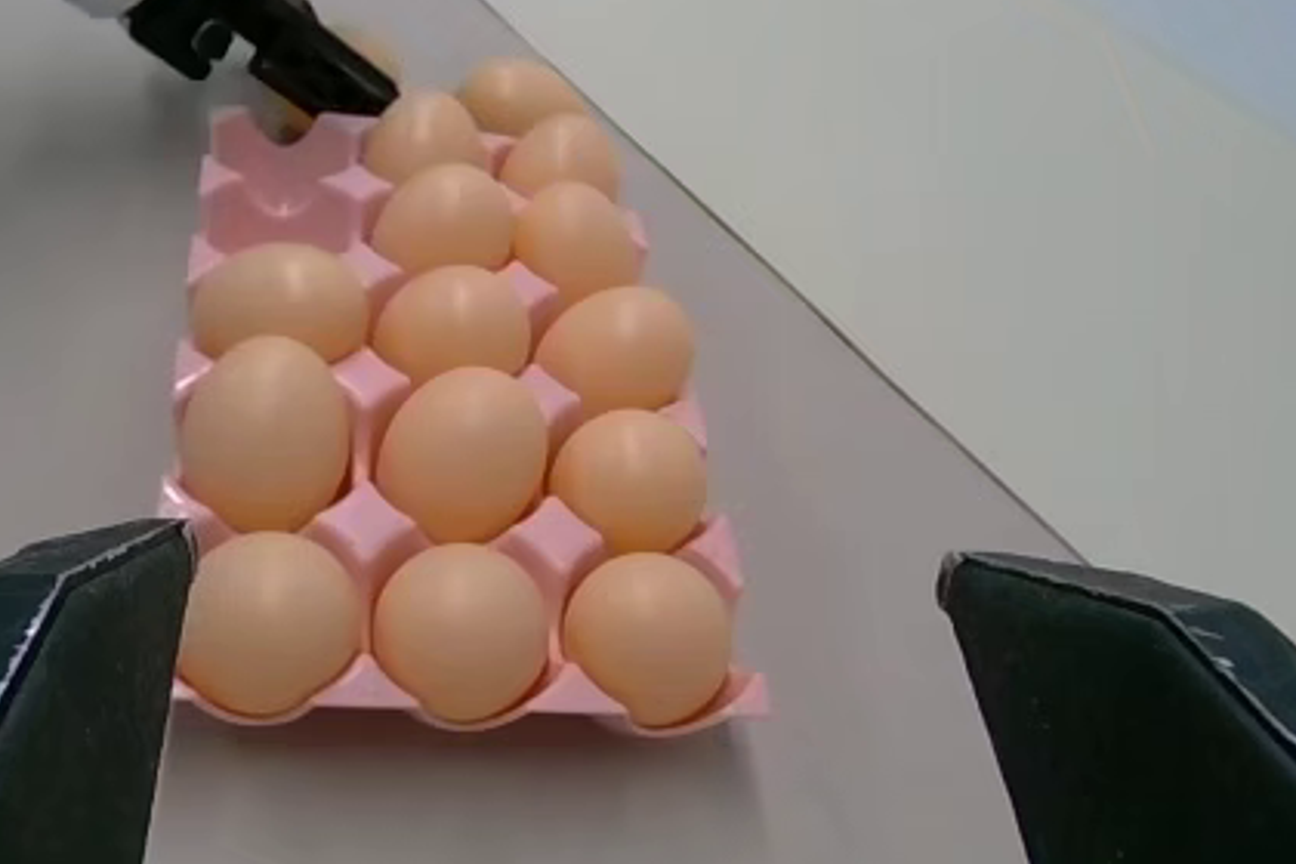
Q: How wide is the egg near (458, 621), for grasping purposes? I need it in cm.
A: 3.7
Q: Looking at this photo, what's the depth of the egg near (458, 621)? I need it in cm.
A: 24.9
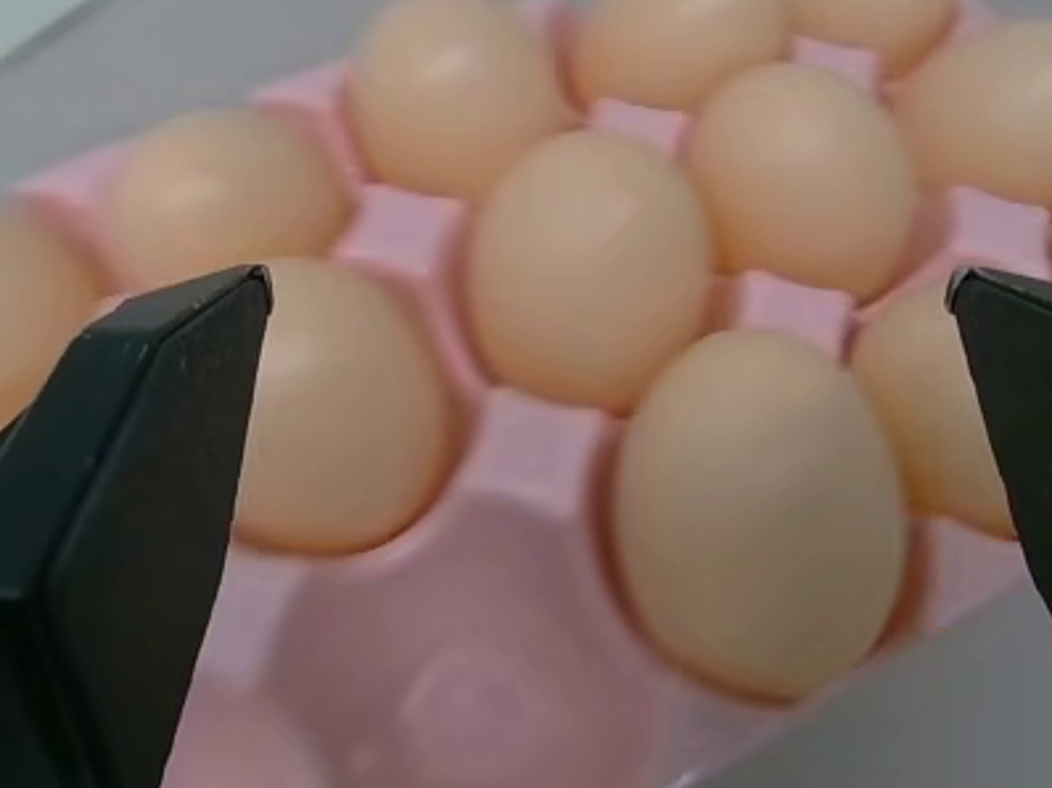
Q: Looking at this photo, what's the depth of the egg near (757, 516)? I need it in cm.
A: 12.9
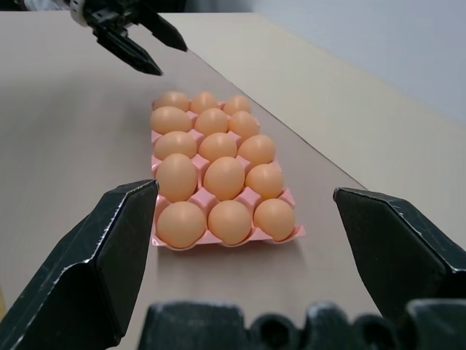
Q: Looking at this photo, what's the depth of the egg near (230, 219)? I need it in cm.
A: 23.8
